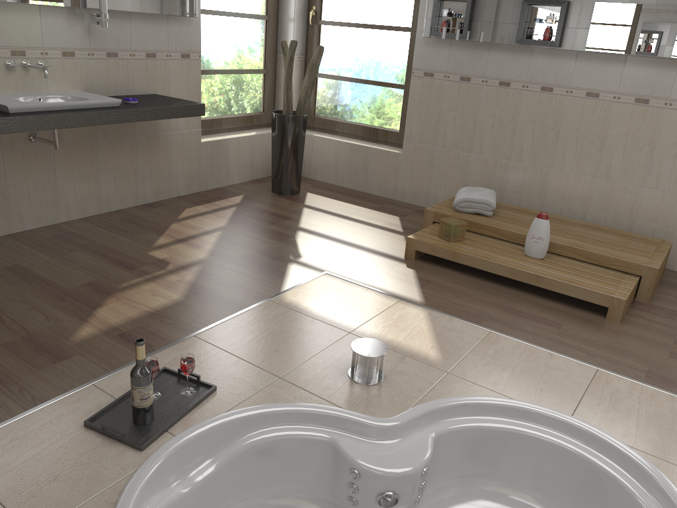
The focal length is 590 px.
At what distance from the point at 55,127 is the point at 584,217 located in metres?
3.40

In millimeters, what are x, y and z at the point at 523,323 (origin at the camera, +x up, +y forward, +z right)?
(-352, 2958, 932)

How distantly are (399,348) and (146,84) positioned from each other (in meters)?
2.65

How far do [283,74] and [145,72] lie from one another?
1578mm

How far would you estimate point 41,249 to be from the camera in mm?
3345

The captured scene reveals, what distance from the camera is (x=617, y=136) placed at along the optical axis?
3.86 m

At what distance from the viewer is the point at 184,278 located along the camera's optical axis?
3.14m

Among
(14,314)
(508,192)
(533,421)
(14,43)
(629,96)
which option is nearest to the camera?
(533,421)

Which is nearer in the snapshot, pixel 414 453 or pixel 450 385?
pixel 414 453

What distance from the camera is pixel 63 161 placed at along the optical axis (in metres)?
3.68

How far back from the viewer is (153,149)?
4.22 metres

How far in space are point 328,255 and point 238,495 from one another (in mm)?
1766

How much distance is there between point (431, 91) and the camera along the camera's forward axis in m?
4.53

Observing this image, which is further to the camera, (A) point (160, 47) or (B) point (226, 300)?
(A) point (160, 47)

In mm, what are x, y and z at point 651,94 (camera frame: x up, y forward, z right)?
(1002, 3693, 1972)

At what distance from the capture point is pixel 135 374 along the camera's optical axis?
1.92m

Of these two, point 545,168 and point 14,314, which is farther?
point 545,168

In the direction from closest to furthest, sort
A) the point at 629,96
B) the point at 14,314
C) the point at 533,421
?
the point at 533,421, the point at 14,314, the point at 629,96

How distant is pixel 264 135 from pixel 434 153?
152 centimetres

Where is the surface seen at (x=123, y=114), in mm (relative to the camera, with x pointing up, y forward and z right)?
(805, 3377, -1239)

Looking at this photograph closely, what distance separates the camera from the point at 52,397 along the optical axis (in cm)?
210

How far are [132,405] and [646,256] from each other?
9.54 ft

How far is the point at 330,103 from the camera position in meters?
5.31
